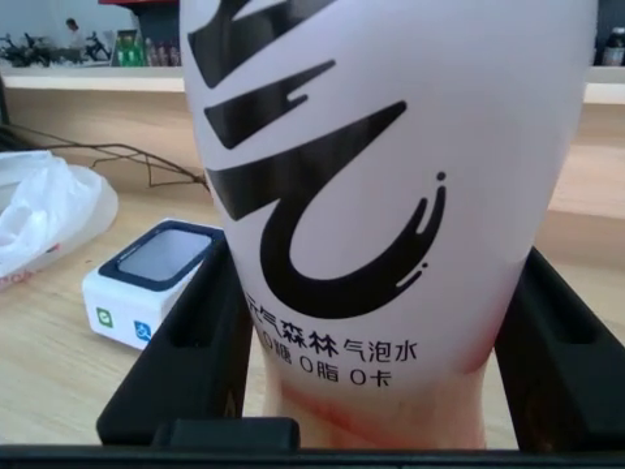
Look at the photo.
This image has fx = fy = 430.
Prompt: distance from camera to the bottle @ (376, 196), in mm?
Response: 64 mm from the camera.

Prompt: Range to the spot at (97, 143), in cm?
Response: About 86.8 cm.

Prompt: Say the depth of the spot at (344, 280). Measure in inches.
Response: Estimated at 2.8 in.

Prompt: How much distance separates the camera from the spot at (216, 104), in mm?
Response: Its depth is about 67 mm.

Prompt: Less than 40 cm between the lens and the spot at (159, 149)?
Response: No

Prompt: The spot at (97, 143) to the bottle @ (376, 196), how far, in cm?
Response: About 93.3 cm.

